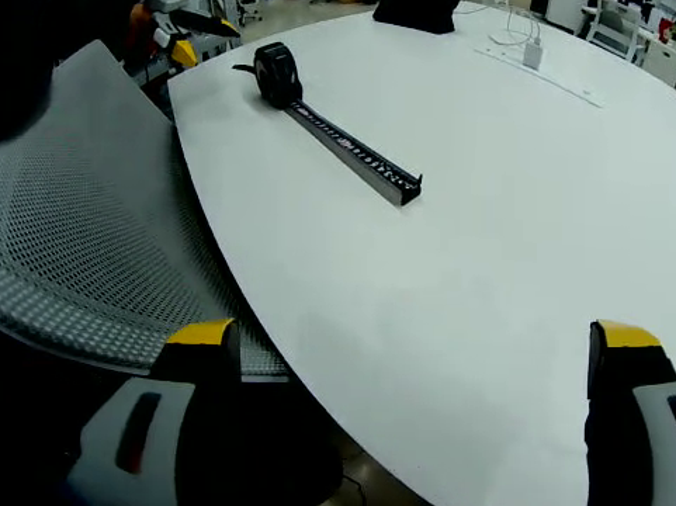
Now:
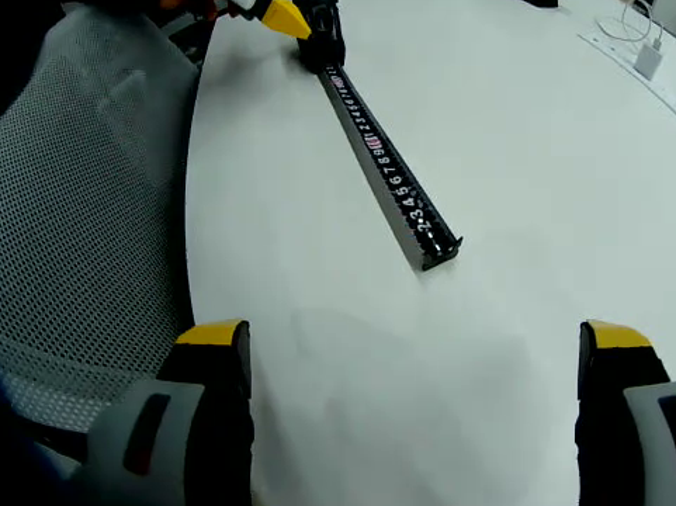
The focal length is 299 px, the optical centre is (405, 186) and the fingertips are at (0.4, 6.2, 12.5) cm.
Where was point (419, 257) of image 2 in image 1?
[398, 197]
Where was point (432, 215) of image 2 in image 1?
[398, 172]
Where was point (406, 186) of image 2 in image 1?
[376, 161]
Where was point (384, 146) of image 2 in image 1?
[352, 143]
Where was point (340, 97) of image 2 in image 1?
[310, 122]
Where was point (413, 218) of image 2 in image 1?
[388, 176]
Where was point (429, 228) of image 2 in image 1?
[398, 179]
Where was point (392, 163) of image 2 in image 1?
[362, 151]
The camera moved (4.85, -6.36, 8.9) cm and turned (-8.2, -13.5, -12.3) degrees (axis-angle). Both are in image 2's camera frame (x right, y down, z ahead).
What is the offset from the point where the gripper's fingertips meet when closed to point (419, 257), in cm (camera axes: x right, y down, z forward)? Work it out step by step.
Match in image 1: (398, 197)
Lens distortion: small
With the camera's turn undone = (398, 197) rotated by (8.2, 13.5, 12.3) degrees = (472, 160)
Disparity in y = 160 − 257 = -97 px
Pixels from centre = 160 − 186 = -26 px
Depth = (focal length × move down − pixels from centre × move ahead) / disparity = (299 × (-6.36) − (-26) × 8.9) / (-97) = (-1901.64 − (-231.4)) / (-97) = -1670.24 / (-97) = 17.2 cm
Right of the camera = (x − centre x) × depth / focal length = (419 − 405) × 17.2 / 299 = 0.8 cm
Down from the camera = (y − centre y) × depth / focal length = (257 − 186) × 17.2 / 299 = 4.1 cm
Offset = (right, down, depth) − fingertips = (0.8, 4.1, 17.2) − (0.4, 6.2, 12.5) = (0.4, -2.1, 4.7) cm
Is that point where the fingertips would close? no
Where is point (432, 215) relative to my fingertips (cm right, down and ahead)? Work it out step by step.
Match in image 1: (398, 172)
Lens distortion: small
With the camera's turn undone = (398, 172) rotated by (8.2, 13.5, 12.3) degrees = (478, 134)
Disparity in y = 134 − 215 = -81 px
Pixels from centre = 134 − 186 = -52 px
Depth = (focal length × move down − pixels from centre × move ahead) / disparity = (299 × (-6.36) − (-52) × 8.9) / (-81) = (-1901.64 − (-462.8)) / (-81) = -1438.84 / (-81) = 17.8 cm
Right of the camera = (x − centre x) × depth / focal length = (432 − 405) × 17.8 / 299 = 1.6 cm
Down from the camera = (y − centre y) × depth / focal length = (215 − 186) × 17.8 / 299 = 1.7 cm
Offset = (right, down, depth) − fingertips = (1.6, 1.7, 17.8) − (0.4, 6.2, 12.5) = (1.2, -4.5, 5.3) cm
Is that point where the fingertips would close? no
